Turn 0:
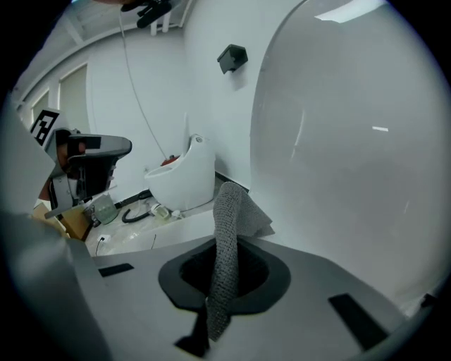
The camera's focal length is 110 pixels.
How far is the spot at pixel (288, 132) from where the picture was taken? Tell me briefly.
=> 15.1 cm.
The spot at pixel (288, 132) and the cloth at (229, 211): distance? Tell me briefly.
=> ~15.4 cm
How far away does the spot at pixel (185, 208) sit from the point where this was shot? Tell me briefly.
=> The depth is 96.5 cm.
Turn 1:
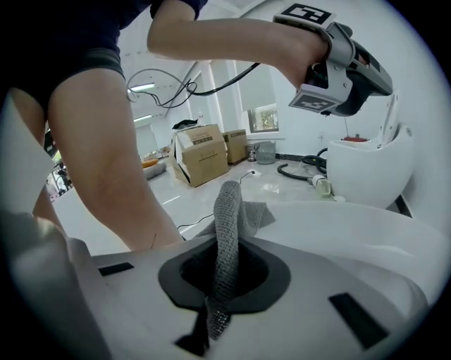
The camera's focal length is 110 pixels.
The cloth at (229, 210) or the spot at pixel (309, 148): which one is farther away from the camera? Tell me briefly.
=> The spot at pixel (309, 148) is further away.
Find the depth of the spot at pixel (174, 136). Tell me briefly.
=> 109.5 cm.
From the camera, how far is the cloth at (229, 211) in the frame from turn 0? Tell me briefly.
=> Looks like 9.9 cm.
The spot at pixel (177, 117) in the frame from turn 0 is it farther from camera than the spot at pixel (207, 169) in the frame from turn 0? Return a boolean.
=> True
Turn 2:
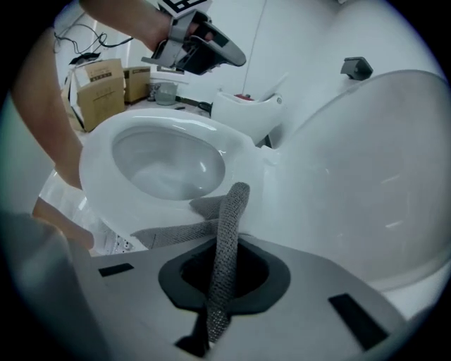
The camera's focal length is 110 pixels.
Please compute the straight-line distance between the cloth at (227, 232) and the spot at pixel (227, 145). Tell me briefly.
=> I get 25.5 cm.
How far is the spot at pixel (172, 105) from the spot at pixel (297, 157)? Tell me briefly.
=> It's about 189.3 cm.
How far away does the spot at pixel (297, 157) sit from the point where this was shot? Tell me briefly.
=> 25.0 cm, roughly.
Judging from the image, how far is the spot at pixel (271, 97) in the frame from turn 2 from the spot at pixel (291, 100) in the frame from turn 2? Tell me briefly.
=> Roughly 70.4 cm in a straight line.
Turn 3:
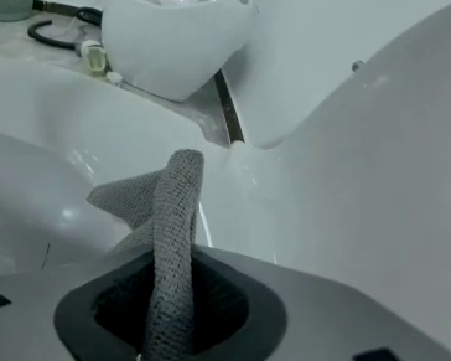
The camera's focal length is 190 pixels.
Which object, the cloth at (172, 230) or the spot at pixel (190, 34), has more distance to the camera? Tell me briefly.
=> The more distant is the spot at pixel (190, 34).
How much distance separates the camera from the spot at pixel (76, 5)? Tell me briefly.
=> Roughly 77.7 cm.
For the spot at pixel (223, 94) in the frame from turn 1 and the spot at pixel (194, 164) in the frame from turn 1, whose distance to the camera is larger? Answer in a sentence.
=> I'd go with the spot at pixel (223, 94) in the frame from turn 1.
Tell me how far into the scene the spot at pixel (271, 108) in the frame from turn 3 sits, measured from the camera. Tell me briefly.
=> Roughly 77.9 cm from the viewpoint.
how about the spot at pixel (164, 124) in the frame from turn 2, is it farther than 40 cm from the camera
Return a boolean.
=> False
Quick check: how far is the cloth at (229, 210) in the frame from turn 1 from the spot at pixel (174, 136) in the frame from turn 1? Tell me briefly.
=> Straight line: 129.8 cm.
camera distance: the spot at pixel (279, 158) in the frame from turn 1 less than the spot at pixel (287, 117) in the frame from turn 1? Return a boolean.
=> False
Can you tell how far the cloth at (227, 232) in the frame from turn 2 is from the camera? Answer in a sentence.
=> The camera is 8.9 cm from the cloth at (227, 232) in the frame from turn 2.
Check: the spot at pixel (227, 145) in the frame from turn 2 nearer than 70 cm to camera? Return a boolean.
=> True
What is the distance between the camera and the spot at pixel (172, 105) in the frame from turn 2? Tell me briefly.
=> I'd estimate 133.7 cm.
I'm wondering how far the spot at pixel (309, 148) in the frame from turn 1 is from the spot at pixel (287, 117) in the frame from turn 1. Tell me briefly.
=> That's roughly 58.0 cm.
